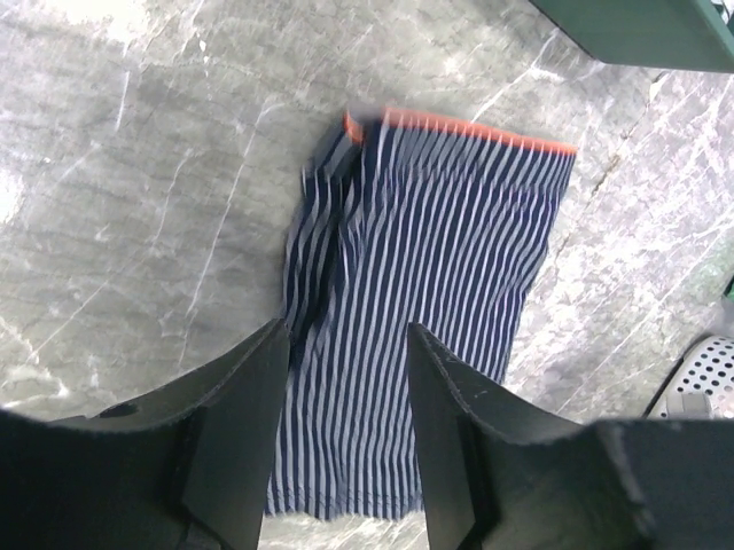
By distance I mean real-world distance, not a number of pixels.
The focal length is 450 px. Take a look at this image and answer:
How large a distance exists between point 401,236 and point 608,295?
22.7 cm

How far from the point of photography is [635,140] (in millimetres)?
310

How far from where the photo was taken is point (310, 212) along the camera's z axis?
208 millimetres

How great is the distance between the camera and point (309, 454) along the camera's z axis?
0.260 meters

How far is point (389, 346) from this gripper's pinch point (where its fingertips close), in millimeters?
113

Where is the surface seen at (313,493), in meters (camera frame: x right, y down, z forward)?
(-0.031, 0.131, 0.270)

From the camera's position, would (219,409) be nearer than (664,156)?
Yes

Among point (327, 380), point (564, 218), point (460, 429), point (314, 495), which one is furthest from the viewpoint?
point (564, 218)

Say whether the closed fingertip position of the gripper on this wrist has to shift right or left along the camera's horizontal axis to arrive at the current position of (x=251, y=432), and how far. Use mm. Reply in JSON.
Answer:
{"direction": "left", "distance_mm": 20}

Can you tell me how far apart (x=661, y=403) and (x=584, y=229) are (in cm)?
30.4

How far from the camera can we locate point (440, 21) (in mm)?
204

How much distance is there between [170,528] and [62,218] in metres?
0.137

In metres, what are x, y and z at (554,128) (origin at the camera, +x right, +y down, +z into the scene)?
(0.113, -0.089, 0.267)

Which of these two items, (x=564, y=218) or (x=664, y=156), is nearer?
(x=564, y=218)

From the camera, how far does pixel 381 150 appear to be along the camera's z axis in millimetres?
211

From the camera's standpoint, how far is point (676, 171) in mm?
351

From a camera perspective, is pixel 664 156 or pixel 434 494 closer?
pixel 434 494

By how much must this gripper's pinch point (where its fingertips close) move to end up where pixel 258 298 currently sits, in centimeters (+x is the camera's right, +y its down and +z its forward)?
(-4.4, -0.8, 6.2)

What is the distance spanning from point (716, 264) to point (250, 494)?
52.6cm

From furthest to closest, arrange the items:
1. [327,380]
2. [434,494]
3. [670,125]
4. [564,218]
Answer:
1. [670,125]
2. [564,218]
3. [327,380]
4. [434,494]

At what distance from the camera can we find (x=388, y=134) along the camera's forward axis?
0.211 metres

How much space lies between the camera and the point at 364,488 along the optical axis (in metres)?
0.288

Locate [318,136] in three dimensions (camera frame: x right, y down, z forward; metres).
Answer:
(-0.021, -0.062, 0.196)

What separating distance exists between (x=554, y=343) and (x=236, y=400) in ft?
1.050

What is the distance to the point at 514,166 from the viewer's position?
0.847ft

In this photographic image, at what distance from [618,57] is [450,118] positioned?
0.101 m

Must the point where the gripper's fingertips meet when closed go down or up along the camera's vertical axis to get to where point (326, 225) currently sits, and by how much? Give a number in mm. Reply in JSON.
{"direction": "up", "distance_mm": 43}
